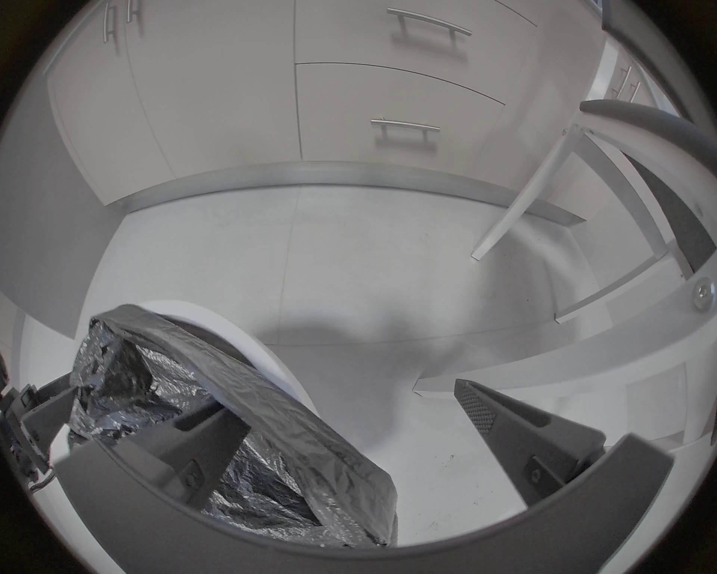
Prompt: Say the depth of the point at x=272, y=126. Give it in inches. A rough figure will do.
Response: 13 inches.

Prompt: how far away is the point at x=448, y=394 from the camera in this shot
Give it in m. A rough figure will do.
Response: 0.21 meters.

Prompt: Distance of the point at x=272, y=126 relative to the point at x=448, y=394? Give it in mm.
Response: 581 millimeters.

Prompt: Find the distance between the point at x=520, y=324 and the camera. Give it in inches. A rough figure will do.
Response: 15 inches.

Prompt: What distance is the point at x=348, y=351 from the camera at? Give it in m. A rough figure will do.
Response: 0.34 meters.

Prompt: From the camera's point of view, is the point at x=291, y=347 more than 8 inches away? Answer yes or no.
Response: Yes.

